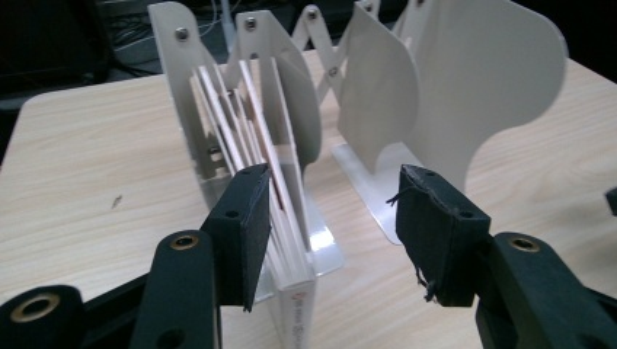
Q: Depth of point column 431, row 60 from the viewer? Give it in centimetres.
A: 29.2
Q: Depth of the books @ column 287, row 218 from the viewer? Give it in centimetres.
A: 14.6
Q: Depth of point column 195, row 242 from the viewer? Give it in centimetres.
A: 6.9
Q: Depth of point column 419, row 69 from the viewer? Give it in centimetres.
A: 30.8
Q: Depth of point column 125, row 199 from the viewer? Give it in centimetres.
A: 30.2
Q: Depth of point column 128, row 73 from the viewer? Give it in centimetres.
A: 141.4
